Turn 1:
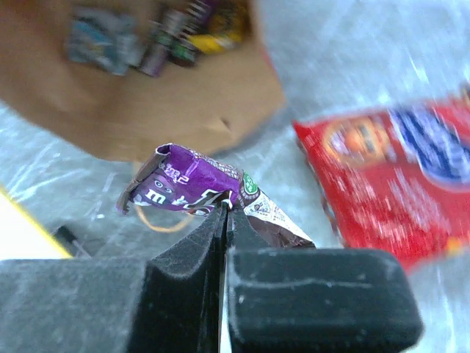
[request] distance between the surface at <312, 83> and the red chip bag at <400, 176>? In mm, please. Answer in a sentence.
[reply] The 3D distance between the surface at <312, 83> and the red chip bag at <400, 176> comes to 201 mm.
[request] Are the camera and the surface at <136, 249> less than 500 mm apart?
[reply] yes
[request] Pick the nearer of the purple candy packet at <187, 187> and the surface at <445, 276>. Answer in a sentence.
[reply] Of the surface at <445, 276> and the purple candy packet at <187, 187>, the one nearer the lens is the purple candy packet at <187, 187>.
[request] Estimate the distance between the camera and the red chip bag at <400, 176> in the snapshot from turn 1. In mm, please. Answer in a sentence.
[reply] The distance between the camera and the red chip bag at <400, 176> in the snapshot from turn 1 comes out to 286 mm.
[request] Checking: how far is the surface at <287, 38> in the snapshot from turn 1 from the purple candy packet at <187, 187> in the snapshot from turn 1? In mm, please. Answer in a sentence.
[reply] Measured point to point, the surface at <287, 38> in the snapshot from turn 1 and the purple candy packet at <187, 187> in the snapshot from turn 1 are 400 mm apart.
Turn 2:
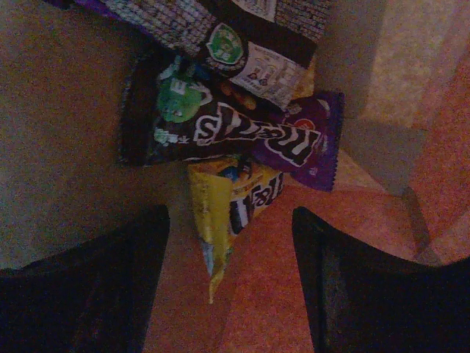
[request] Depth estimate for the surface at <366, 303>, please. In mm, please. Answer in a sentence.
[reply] The distance between the camera and the surface at <366, 303> comes out to 61 mm.
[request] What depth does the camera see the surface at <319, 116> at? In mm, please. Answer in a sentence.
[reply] The estimated depth of the surface at <319, 116> from the camera is 152 mm.
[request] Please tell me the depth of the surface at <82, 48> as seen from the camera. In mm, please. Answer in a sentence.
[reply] Along the camera's viewing axis, the surface at <82, 48> is 94 mm out.
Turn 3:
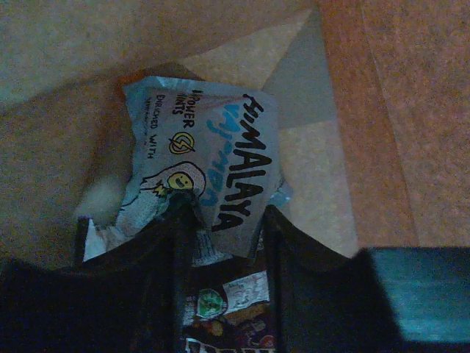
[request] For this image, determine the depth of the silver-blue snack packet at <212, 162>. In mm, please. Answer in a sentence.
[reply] From where the picture was taken, the silver-blue snack packet at <212, 162> is about 132 mm away.
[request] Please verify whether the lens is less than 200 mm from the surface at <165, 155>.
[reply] yes
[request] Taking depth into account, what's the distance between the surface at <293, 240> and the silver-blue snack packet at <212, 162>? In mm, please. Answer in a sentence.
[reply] The estimated distance from the silver-blue snack packet at <212, 162> to the surface at <293, 240> is 58 mm.
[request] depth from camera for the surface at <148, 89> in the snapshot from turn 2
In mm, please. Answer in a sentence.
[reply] From the lens, the surface at <148, 89> in the snapshot from turn 2 is about 105 mm away.
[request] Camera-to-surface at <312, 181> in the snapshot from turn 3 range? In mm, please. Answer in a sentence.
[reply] The z-distance from the camera to the surface at <312, 181> in the snapshot from turn 3 is 184 mm.
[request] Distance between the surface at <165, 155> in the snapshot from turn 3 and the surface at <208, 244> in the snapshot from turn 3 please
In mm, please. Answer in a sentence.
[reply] Measured in 3D, the distance from the surface at <165, 155> in the snapshot from turn 3 to the surface at <208, 244> in the snapshot from turn 3 is 45 mm.
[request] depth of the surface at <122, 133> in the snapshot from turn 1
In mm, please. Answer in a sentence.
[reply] The surface at <122, 133> in the snapshot from turn 1 sits 425 mm from the camera.
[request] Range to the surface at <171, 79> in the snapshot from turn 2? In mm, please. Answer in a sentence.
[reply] The photo places the surface at <171, 79> in the snapshot from turn 2 at a depth of 103 mm.
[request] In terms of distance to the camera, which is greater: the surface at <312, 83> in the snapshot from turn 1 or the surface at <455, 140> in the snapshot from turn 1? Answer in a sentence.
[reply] Depth comparison of the surface at <312, 83> in the snapshot from turn 1 and the surface at <455, 140> in the snapshot from turn 1: the farther is the surface at <312, 83> in the snapshot from turn 1.
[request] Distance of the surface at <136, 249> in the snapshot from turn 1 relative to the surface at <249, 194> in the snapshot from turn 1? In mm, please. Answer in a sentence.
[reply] The surface at <249, 194> in the snapshot from turn 1 and the surface at <136, 249> in the snapshot from turn 1 are 266 mm apart.
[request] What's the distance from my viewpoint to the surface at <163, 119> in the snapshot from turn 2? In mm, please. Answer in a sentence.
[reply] From where the picture was taken, the surface at <163, 119> in the snapshot from turn 2 is about 105 mm away.
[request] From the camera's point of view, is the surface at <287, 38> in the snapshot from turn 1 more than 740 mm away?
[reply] no
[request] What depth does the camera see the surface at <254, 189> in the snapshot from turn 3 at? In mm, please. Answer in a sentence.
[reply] The depth at the surface at <254, 189> in the snapshot from turn 3 is 136 mm.
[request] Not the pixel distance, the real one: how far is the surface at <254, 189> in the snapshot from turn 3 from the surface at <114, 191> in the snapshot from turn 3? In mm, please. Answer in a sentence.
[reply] Between the surface at <254, 189> in the snapshot from turn 3 and the surface at <114, 191> in the snapshot from turn 3, the distance is 67 mm.
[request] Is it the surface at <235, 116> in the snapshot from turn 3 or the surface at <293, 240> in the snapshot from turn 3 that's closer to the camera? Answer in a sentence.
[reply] Between the surface at <293, 240> in the snapshot from turn 3 and the surface at <235, 116> in the snapshot from turn 3, the nearer to the camera turns out to be the surface at <293, 240> in the snapshot from turn 3.
